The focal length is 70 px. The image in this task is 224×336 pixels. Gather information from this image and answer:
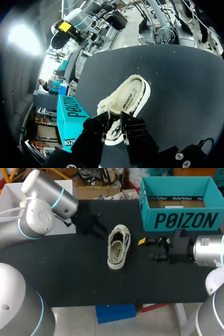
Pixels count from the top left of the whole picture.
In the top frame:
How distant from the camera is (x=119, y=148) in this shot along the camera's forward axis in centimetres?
21.2

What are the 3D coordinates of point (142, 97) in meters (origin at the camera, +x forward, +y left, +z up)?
(0.170, -0.069, -0.029)

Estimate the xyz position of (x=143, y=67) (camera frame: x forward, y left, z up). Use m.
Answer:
(0.234, -0.100, 0.065)

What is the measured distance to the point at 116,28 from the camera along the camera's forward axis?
168.0 cm

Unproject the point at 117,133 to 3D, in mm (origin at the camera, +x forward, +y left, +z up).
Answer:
(167, -11, -126)

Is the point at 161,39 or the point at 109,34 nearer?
the point at 161,39

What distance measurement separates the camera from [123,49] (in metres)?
0.325

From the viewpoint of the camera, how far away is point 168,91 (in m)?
0.162

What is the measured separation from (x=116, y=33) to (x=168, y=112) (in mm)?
2180

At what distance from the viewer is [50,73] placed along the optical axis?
9.954ft

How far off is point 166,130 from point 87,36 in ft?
13.326

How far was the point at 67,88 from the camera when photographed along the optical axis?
3.748ft

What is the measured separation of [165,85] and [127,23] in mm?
2335

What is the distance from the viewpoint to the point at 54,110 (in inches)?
48.04

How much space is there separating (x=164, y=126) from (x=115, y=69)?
0.954ft

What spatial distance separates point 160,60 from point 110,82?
22.4cm

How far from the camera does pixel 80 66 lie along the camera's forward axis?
2.645 m

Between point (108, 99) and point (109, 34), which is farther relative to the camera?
point (109, 34)

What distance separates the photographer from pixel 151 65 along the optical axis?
21.4 cm

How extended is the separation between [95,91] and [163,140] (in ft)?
1.226

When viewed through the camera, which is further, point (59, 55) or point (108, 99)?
point (59, 55)

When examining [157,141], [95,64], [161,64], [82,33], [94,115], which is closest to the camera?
[157,141]

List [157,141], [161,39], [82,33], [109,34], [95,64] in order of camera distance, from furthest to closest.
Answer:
[82,33], [109,34], [161,39], [95,64], [157,141]
